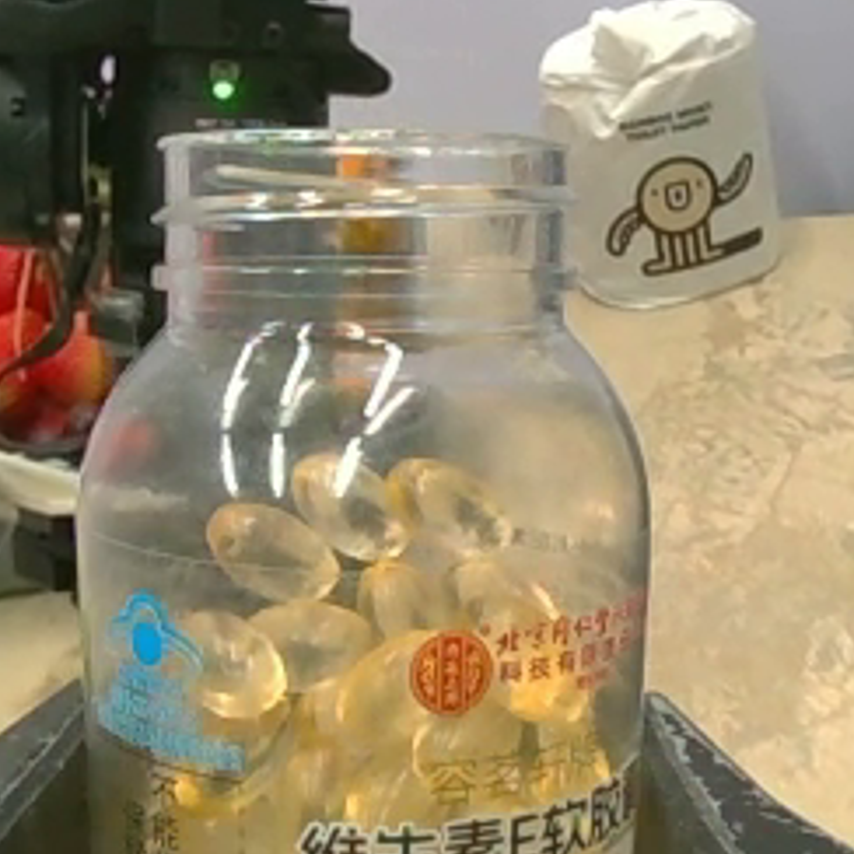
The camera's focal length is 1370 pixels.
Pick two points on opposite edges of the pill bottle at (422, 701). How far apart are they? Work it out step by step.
Real size ≈ 4.5 cm
Opposite edges: (89, 701), (638, 701)
Size in pixels = 638 - 89 = 549 px
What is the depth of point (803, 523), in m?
0.49
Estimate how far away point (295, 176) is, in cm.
10.1
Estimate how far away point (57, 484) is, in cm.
33.3
